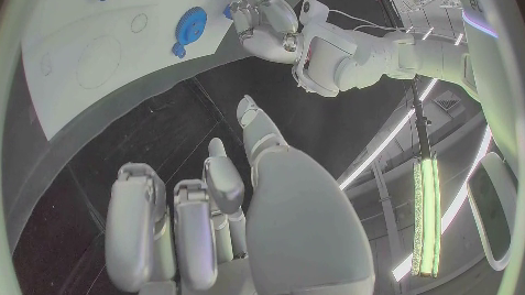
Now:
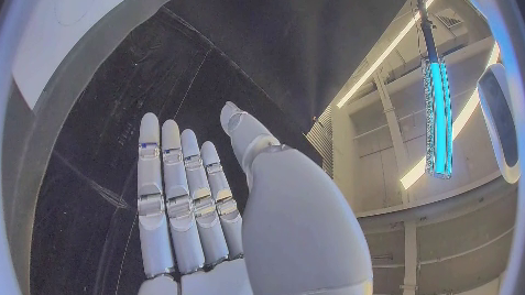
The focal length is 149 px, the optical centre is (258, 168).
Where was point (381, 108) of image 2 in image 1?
[377, 197]
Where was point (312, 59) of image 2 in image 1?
[312, 149]
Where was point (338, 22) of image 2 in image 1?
[340, 116]
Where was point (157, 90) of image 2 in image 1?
[165, 143]
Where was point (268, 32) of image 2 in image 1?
[274, 117]
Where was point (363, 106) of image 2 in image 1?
[361, 194]
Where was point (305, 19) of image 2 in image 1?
[309, 110]
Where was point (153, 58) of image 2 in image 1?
[167, 112]
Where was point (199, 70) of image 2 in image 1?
[206, 138]
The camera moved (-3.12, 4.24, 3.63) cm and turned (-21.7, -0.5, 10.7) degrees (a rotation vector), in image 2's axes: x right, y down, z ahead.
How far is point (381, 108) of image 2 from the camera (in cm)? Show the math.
In image 1: (377, 197)
Lens distortion: too large to triangulate
Depth by eye ≈ 211.2 cm
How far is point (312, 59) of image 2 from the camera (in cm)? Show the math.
In image 1: (312, 149)
Lens distortion: too large to triangulate
Depth by eye ≈ 96.0 cm
